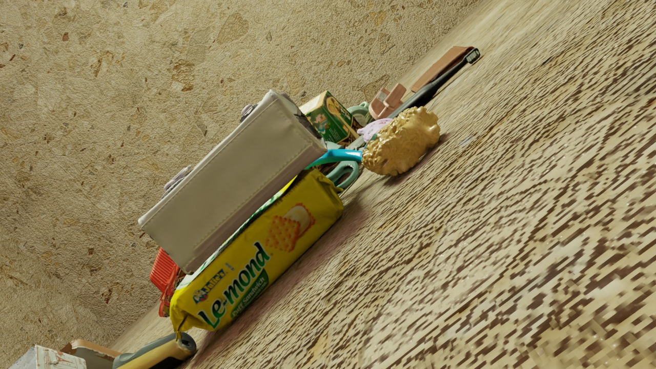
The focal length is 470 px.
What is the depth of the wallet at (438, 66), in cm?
85.4
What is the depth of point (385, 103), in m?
0.892
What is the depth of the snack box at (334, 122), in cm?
83.2
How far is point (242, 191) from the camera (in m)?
0.484
